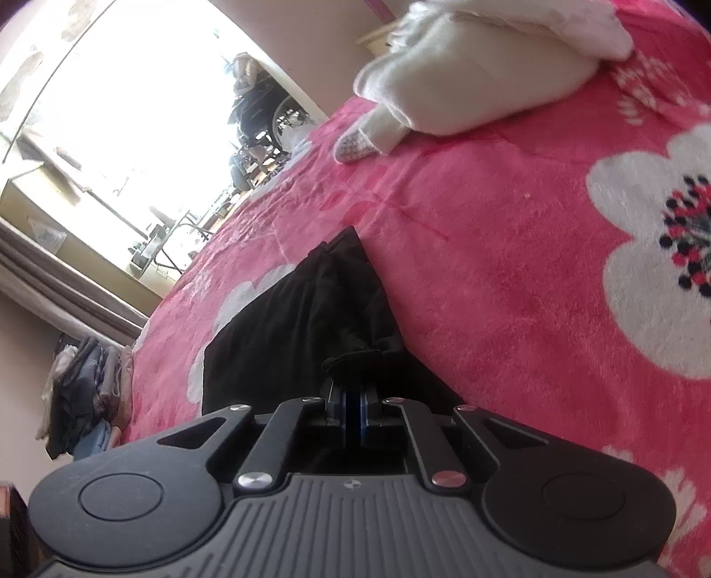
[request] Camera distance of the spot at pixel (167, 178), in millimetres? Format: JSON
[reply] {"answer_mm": 2469}
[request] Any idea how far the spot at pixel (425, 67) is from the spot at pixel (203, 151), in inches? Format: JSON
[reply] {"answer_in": 112.2}
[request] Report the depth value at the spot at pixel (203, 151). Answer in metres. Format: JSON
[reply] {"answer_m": 2.520}
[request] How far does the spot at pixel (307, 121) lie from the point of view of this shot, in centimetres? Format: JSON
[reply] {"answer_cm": 180.9}
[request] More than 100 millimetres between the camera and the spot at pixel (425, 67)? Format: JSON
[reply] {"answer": true}
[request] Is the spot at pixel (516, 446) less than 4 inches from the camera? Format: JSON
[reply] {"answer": true}
